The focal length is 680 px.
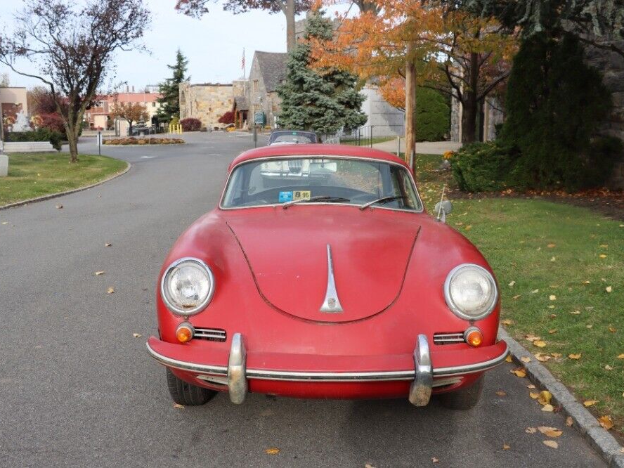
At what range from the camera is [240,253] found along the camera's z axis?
159 inches

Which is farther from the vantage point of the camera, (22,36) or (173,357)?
(22,36)

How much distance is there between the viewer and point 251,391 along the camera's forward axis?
11.6ft

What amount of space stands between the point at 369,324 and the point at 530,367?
6.26 feet

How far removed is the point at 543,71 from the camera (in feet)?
46.2

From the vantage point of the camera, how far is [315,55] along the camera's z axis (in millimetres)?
19954

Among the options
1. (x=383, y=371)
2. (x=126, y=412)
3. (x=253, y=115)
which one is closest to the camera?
(x=383, y=371)

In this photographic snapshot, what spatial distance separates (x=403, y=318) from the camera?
12.0 ft

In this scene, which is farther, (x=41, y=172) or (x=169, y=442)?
(x=41, y=172)

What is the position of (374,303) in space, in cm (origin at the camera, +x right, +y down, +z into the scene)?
(34, 38, 372)

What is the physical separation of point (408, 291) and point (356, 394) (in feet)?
2.17

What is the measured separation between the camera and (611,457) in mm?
3590

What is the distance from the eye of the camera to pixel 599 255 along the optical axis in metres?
8.30

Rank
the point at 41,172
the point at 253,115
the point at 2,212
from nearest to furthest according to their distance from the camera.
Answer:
the point at 2,212 < the point at 41,172 < the point at 253,115

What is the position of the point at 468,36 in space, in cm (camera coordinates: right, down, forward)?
(353, -445, 1548)

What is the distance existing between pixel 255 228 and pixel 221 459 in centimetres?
145

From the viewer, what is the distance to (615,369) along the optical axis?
482 centimetres

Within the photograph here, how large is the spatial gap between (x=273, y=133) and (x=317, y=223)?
17487 mm

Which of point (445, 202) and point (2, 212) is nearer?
point (445, 202)

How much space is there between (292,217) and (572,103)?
35.0 ft

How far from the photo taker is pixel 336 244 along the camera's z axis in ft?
13.4

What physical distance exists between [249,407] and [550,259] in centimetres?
528

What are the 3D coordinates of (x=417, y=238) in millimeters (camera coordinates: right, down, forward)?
(660, 29, 4282)
